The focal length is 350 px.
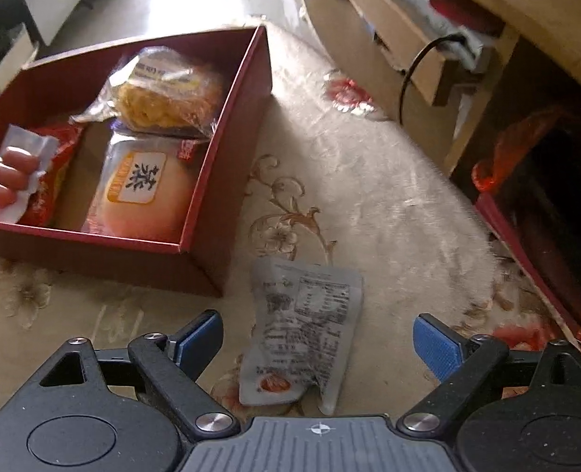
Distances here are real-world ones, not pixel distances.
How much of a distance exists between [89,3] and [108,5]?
0.467ft

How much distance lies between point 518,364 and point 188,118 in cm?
20.7

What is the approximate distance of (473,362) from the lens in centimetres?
7.3

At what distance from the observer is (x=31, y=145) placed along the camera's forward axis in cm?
23.3

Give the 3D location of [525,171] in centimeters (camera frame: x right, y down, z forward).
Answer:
(24.6, -6.9, 30.6)

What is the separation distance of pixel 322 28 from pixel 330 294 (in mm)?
633

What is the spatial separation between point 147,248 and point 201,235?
0.088ft

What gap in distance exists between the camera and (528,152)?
27.4 centimetres

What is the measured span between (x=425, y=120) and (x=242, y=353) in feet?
1.475

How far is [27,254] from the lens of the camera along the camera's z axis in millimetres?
205

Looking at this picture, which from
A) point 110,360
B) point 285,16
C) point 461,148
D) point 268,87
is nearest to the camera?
point 110,360

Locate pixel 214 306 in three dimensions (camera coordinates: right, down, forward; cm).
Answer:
(-4.7, 4.3, 21.0)

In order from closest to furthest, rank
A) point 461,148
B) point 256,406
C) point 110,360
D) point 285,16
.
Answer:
point 110,360
point 256,406
point 461,148
point 285,16

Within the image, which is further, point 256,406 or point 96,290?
point 96,290

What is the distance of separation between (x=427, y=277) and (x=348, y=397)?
0.290 ft

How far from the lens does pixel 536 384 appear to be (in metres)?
0.061

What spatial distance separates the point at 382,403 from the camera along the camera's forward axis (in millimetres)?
176

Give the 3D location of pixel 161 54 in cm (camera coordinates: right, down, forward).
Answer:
(-9.8, -13.4, 22.4)

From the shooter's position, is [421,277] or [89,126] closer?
[421,277]

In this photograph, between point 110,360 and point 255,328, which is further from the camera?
point 255,328

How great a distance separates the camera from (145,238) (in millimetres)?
181

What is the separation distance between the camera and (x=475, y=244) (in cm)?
21.4

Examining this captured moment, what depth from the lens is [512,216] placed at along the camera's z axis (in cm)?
33.2
